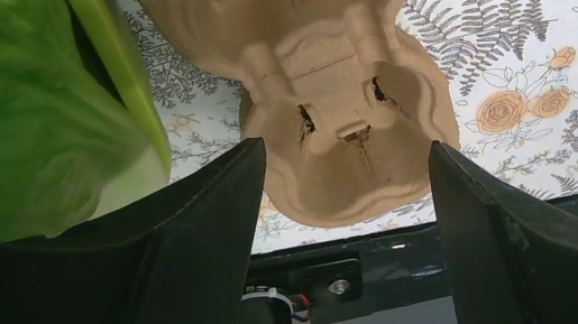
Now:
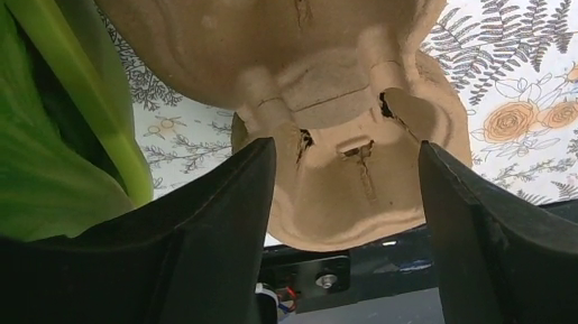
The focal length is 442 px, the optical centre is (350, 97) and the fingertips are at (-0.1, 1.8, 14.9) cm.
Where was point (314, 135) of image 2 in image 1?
[315, 120]
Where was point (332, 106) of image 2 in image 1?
[325, 74]
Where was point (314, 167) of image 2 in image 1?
[317, 153]
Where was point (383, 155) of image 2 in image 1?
[380, 138]
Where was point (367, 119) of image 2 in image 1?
[363, 104]
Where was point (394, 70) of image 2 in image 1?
[378, 43]
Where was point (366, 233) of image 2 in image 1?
[367, 209]
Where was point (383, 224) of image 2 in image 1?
[382, 199]
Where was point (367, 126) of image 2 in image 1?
[363, 110]
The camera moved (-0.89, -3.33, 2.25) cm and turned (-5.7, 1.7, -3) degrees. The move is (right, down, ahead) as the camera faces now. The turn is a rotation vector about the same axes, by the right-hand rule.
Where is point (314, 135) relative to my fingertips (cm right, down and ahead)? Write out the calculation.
Match in image 1: (315, 120)
Lens distortion: small
Without the rotation = (315, 120) rotated by (5.7, -1.7, 3) degrees = (302, 74)
Parallax in y = 74 - 135 = -61 px
Pixels from centre = 74 - 97 = -23 px
Depth = (focal length * move down - pixels from centre * move ahead) / parallax = (442 * (-3.33) - (-23) * 2.25) / (-61) = (-1471.86 - (-51.75)) / (-61) = -1420.11 / (-61) = 23.3 cm
Right of the camera = (x - centre x) * depth / focal length = (314 - 350) * 23.3 / 442 = -1.9 cm
Down from the camera = (y - centre y) * depth / focal length = (135 - 97) * 23.3 / 442 = 2.0 cm
Offset = (right, down, depth) - fingertips = (-1.9, 2.0, 23.3) - (-0.1, 1.8, 14.9) = (-1.8, 0.2, 8.4) cm
Between the fingers? no
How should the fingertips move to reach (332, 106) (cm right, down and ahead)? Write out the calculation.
Match in image 1: (325, 74)
Lens distortion: small
Without the rotation = (325, 74) rotated by (5.7, -1.7, 3) degrees = (314, 28)
Parallax in y = 28 - 106 = -78 px
Pixels from centre = 28 - 97 = -69 px
Depth = (focal length * move down - pixels from centre * move ahead) / parallax = (442 * (-3.33) - (-69) * 2.25) / (-78) = (-1471.86 - (-155.25)) / (-78) = -1316.61 / (-78) = 16.9 cm
Right of the camera = (x - centre x) * depth / focal length = (332 - 350) * 16.9 / 442 = -0.7 cm
Down from the camera = (y - centre y) * depth / focal length = (106 - 97) * 16.9 / 442 = 0.3 cm
Offset = (right, down, depth) - fingertips = (-0.7, 0.3, 16.9) - (-0.1, 1.8, 14.9) = (-0.6, -1.5, 2.0) cm
Between the fingers? no
